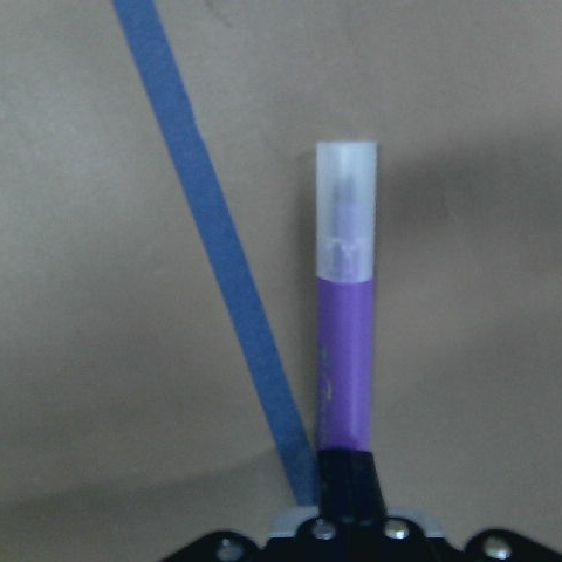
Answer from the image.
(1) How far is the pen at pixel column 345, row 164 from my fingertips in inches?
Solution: 3.6 inches
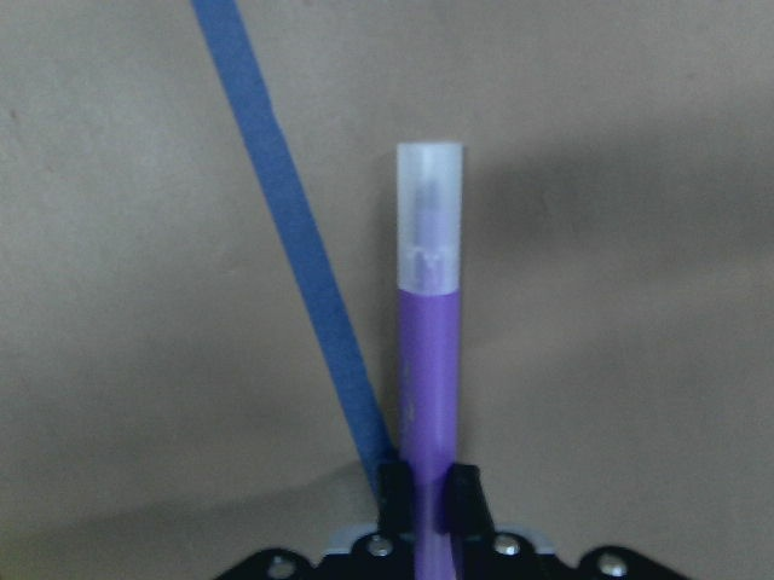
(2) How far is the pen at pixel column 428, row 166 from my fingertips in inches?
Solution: 3.6 inches
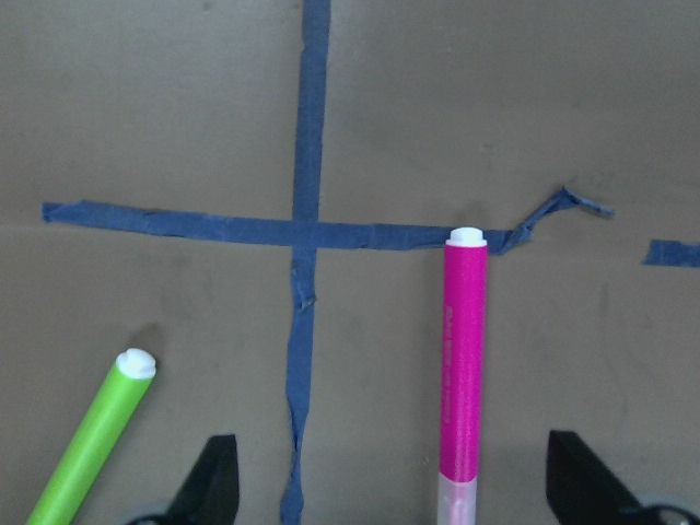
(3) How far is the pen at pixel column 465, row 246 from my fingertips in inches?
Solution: 3.0 inches
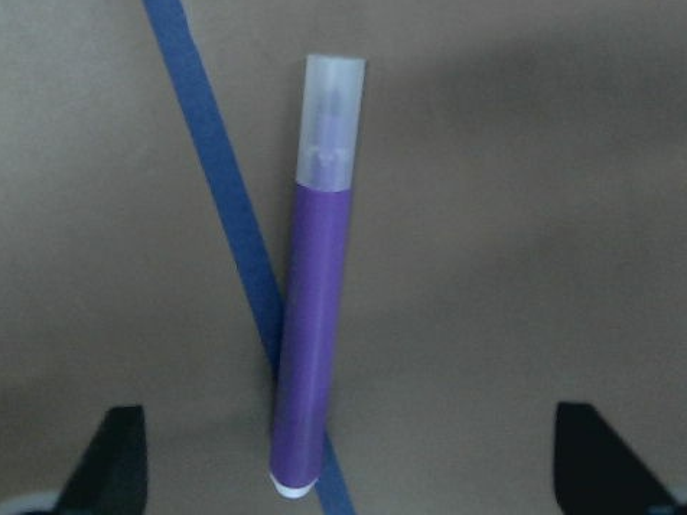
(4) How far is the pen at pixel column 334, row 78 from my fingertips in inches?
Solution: 3.3 inches
